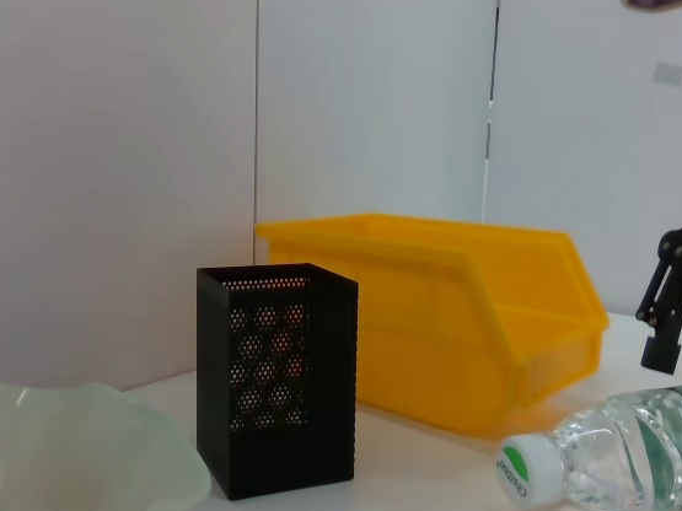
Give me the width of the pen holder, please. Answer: Roughly 90 mm.
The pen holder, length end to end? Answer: Roughly 127 mm.
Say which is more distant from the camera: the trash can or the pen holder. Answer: The trash can.
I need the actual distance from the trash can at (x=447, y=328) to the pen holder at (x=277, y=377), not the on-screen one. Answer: Roughly 125 mm.
